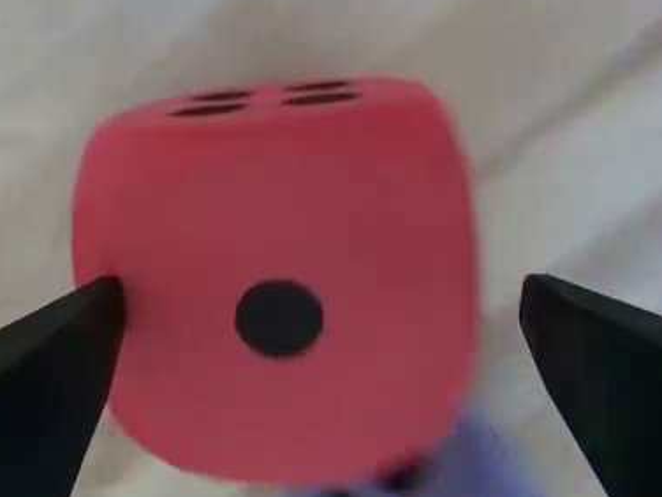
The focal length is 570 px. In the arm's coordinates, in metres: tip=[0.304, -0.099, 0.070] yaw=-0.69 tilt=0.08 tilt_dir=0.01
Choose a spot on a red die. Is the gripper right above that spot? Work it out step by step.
Red die: pixel (277, 305)
Spot straight below the gripper: (321, 296)
Gap right in the picture ≈ -0.010 m
Gap up in the picture ≈ 0.002 m
Picture right, in the arm's axes = (cos(yaw), sin(yaw)) = (cos(-0.69), sin(-0.69)) = (0.771, -0.637)
Picture up, in the arm's axes = (-sin(yaw), cos(yaw)) = (0.637, 0.771)
Move = gap right × picture right + gap up × picture up = -0.010 × (0.771, -0.637) + 0.002 × (0.637, 0.771) = (-0.006, 0.008) m
Goal = tip + move = (0.304, -0.099) + (-0.006, 0.008) = (0.298, -0.091) m
Length of the move = √((-0.006)² + 0.008²) = 0.010 m
Lined up (within 0.02 m)? 0.010 < 0.02, so yes
